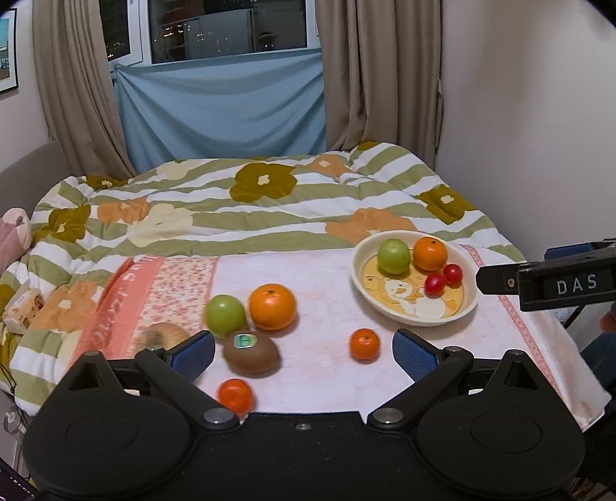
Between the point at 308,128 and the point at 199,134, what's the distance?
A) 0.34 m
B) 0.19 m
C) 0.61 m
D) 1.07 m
C
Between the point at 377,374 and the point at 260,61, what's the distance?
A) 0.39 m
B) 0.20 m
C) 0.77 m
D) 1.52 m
D
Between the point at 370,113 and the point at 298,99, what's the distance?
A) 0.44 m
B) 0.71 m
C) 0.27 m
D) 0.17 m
A
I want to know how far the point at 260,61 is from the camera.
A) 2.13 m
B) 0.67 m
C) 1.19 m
C
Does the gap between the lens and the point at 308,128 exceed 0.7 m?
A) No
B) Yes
B
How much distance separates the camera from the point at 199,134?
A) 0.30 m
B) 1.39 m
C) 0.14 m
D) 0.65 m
B
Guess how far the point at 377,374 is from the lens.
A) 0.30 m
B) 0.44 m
A
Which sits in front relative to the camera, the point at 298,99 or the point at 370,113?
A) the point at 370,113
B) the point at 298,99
A
